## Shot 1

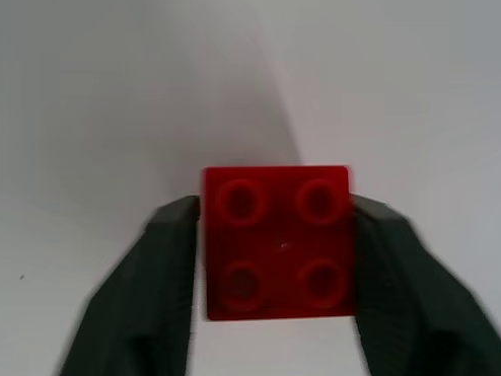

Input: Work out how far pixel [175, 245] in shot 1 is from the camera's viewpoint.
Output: Approximately 7.2 cm
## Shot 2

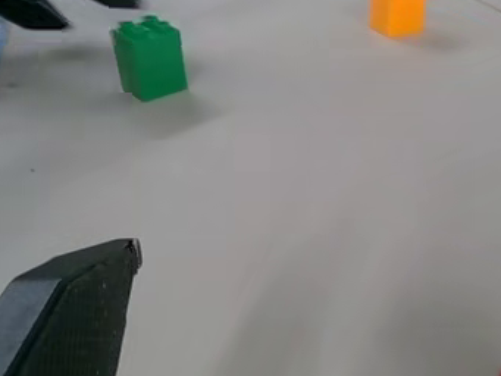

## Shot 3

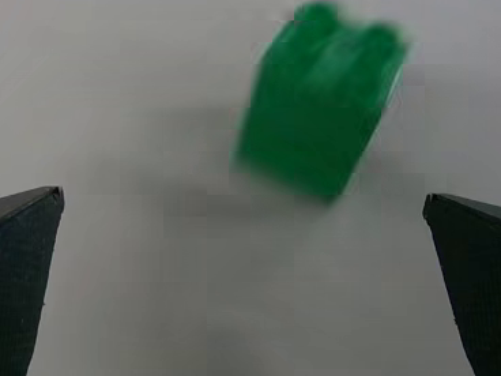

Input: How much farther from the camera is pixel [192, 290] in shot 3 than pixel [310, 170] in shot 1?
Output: 3.5 cm
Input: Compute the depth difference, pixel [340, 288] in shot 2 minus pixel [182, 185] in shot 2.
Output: Approximately -6.9 cm
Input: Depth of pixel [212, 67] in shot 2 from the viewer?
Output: Approximately 41.0 cm
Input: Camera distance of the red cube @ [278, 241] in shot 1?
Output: Approximately 8.2 cm
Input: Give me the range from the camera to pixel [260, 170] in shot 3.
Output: Approximately 15.0 cm
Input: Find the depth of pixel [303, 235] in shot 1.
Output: Approximately 8.3 cm
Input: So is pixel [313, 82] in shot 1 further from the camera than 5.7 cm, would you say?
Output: Yes
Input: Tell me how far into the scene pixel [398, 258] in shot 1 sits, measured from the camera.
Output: Approximately 6.8 cm
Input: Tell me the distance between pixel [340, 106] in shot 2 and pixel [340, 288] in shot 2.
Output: Approximately 15.9 cm
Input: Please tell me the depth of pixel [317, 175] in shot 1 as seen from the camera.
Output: Approximately 8.5 cm
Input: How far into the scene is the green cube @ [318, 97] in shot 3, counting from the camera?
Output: Approximately 13.1 cm
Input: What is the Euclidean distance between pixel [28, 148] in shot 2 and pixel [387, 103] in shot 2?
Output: Approximately 20.6 cm
